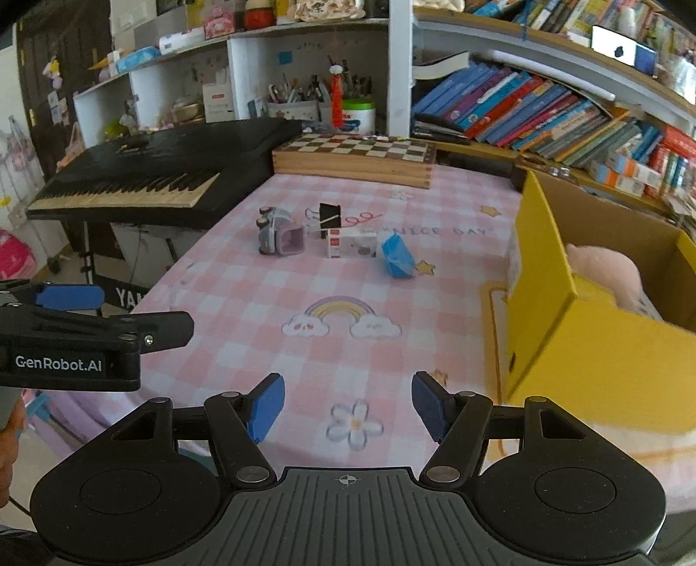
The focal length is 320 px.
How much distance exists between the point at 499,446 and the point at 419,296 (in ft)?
0.539

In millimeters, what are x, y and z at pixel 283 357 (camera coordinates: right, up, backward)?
(-55, -46, -264)

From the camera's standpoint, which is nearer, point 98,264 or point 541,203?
point 541,203

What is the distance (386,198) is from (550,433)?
45.0 cm

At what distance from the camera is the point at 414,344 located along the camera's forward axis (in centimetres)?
27.4

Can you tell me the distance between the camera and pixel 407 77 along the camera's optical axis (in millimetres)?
502

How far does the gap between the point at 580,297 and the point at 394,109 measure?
553 millimetres

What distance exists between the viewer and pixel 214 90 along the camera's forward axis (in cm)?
69.1

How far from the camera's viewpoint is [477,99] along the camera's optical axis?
0.555 m

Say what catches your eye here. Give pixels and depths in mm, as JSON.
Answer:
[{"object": "tablecloth", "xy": [435, 231], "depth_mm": 408}]

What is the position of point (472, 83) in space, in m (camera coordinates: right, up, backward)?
(0.258, 0.458, -0.539)

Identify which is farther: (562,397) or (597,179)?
(597,179)

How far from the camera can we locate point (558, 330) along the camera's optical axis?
16.2 cm

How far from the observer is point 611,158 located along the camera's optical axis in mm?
495

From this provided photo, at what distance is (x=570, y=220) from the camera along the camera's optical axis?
0.297m

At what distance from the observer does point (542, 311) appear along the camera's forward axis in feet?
0.623

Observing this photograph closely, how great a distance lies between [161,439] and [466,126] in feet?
2.431

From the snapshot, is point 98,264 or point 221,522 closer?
point 221,522
